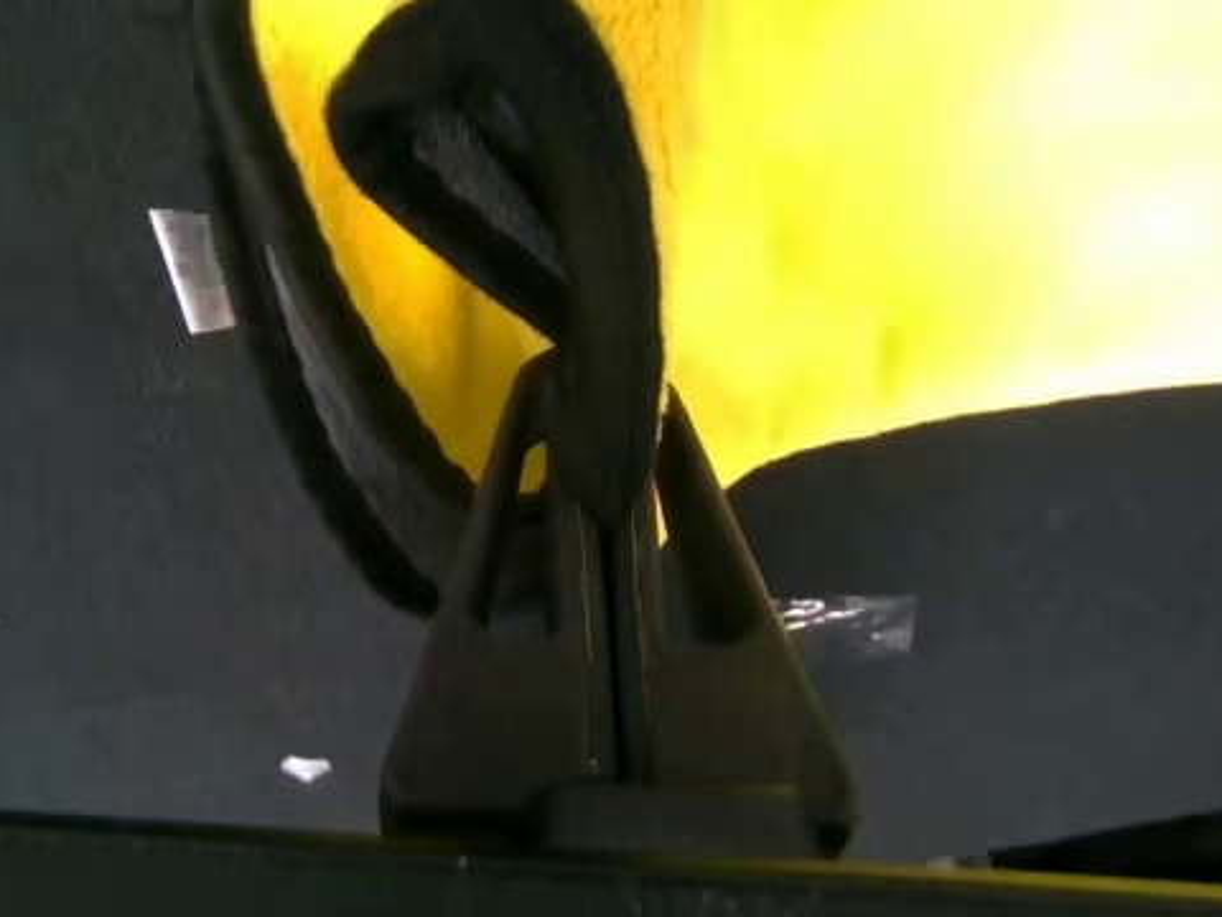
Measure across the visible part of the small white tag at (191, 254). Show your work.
Actual size ≈ 2.9 cm
Edges: (177, 212), (217, 330)
Size in the image = √((217 − 177)² + (330 − 212)²) = 125 px
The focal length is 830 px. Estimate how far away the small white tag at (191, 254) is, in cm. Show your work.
Distance from the camera = focal length × actual size / size in the image = 830 × 2.9 / 125 = 19.3 cm
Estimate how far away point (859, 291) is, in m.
0.20
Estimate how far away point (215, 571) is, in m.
0.24
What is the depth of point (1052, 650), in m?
0.28
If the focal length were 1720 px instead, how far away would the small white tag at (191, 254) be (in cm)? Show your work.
Distance from the camera = focal length × actual size / size in the image = 1720 × 2.9 / 125 = 39.9 cm
